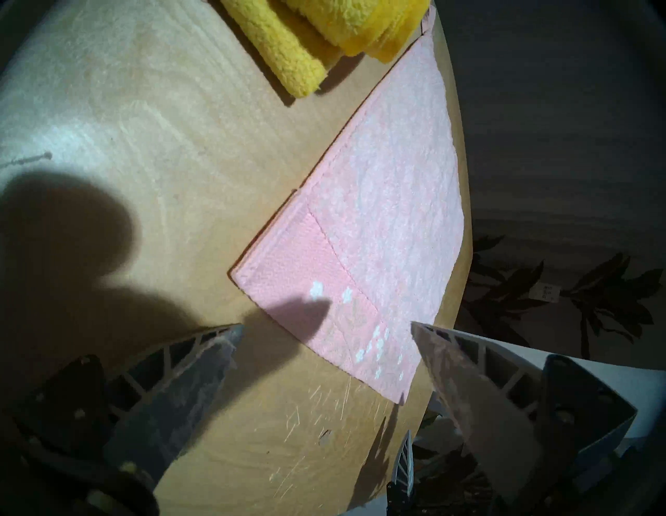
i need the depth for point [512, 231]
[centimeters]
About 111 cm.
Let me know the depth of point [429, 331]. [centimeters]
Close to 10 cm.
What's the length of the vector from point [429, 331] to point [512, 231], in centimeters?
I'd say 131 cm.
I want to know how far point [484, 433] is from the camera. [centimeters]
I'd say 6 cm.
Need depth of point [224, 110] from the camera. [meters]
About 0.10 m from the camera.
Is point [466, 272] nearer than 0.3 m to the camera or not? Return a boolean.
False
